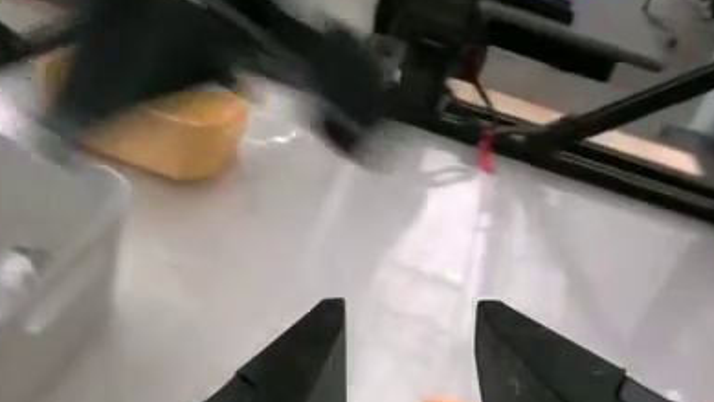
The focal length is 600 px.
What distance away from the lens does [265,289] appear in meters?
0.394

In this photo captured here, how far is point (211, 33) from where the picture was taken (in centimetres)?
20.0

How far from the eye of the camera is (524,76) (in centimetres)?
92.9

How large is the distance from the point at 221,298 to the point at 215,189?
0.386 ft

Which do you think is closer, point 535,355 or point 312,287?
point 535,355

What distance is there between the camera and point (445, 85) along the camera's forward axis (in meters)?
0.687

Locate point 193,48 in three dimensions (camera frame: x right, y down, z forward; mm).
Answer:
(-55, -51, 203)

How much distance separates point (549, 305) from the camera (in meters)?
0.447

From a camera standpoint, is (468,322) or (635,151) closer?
(468,322)

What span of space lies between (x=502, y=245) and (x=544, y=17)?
0.518m

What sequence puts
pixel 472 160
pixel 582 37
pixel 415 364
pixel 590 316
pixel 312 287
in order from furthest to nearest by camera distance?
pixel 582 37, pixel 472 160, pixel 590 316, pixel 312 287, pixel 415 364

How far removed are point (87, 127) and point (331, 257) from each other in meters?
0.244

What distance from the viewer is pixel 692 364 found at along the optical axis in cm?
42.9

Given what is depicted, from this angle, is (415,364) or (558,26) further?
(558,26)

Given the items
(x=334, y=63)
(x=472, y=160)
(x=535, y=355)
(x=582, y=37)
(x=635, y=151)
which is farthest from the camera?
(x=582, y=37)

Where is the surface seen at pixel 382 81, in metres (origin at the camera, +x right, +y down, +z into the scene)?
(0.008, -0.037, 0.189)

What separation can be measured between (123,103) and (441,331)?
0.862 feet

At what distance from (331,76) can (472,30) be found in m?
0.427

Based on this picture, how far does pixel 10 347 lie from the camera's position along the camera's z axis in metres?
0.250

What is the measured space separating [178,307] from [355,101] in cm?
22.9

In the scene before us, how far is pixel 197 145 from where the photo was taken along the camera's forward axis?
1.455 ft

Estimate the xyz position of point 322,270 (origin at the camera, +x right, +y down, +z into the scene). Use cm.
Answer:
(-2.5, 5.0, 42.2)

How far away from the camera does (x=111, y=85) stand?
210 mm
